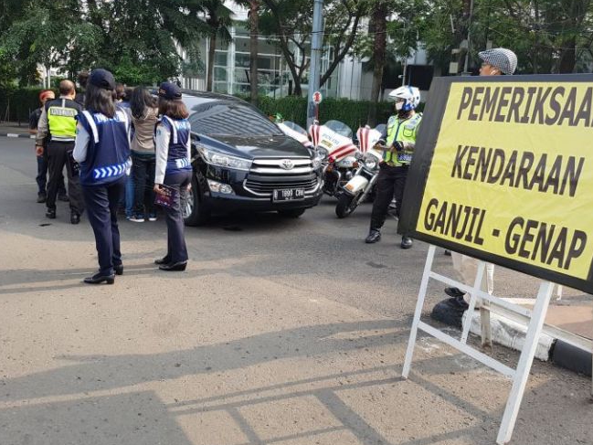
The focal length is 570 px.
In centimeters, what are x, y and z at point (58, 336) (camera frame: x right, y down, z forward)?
(-168, 81, 408)

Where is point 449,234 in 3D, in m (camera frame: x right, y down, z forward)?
(0.89, 0.07, 3.27)

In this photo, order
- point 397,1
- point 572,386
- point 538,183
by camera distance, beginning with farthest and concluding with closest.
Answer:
point 397,1 > point 572,386 > point 538,183

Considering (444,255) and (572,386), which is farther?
(444,255)

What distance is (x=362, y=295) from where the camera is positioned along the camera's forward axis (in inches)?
202

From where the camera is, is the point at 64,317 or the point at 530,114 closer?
the point at 530,114

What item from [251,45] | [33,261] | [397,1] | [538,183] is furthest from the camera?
[251,45]

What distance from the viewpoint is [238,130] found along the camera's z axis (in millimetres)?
7963

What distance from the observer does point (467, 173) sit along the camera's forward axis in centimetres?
322

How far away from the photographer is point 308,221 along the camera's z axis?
829cm

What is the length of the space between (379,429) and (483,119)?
5.94 ft

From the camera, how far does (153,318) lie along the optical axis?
4.46 m

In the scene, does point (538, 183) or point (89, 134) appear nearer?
point (538, 183)

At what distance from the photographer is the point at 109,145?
5.03 metres

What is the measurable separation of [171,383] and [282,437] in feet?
2.88

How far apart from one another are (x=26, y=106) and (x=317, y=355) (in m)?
28.7

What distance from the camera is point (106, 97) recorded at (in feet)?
16.2

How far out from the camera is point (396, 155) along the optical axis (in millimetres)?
6848

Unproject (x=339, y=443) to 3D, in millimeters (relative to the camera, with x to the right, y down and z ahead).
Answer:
(220, 1125, 2907)

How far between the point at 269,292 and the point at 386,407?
205cm

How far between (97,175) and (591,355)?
4.08 meters

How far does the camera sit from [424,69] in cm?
3203

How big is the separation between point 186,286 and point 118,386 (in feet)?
6.03
